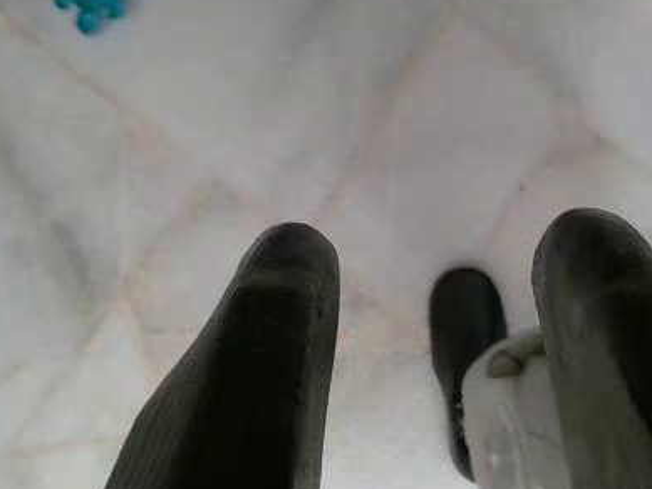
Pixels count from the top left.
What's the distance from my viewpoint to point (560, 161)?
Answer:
Seen from the camera, point (560, 161) lies at a depth of 0.629 meters.
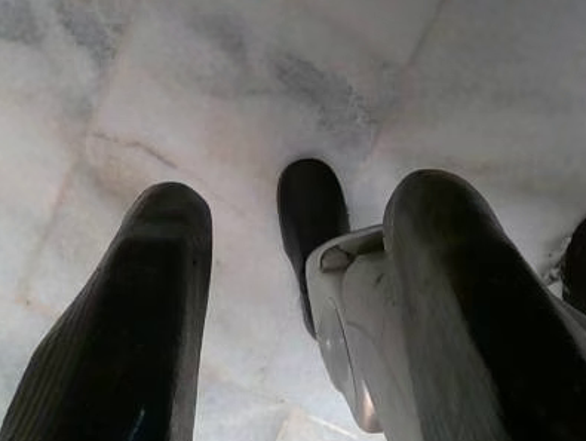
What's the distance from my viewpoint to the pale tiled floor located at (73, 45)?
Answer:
Seen from the camera, the pale tiled floor located at (73, 45) lies at a depth of 0.629 meters.
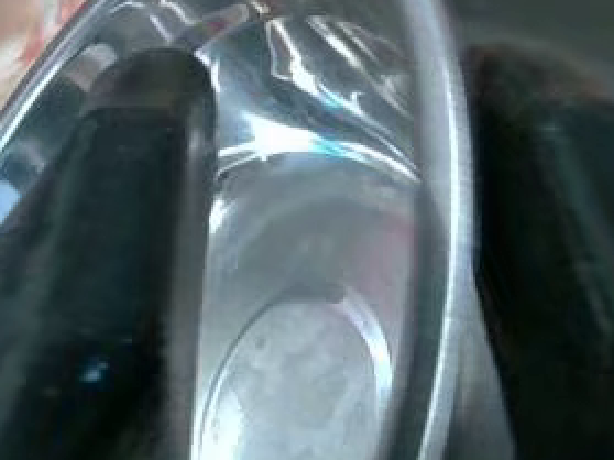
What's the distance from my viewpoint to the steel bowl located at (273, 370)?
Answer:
Seen from the camera, the steel bowl located at (273, 370) lies at a depth of 0.156 meters.
